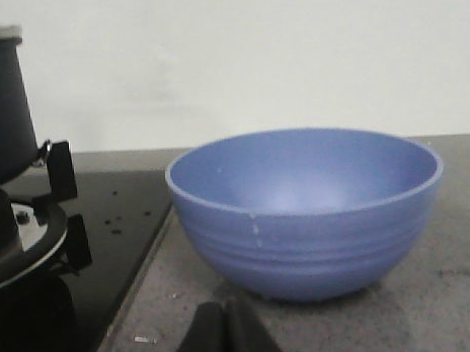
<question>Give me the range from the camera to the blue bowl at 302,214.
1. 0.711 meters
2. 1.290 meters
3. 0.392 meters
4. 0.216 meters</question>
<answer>4.</answer>
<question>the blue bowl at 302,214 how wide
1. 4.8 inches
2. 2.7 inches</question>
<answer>1.</answer>
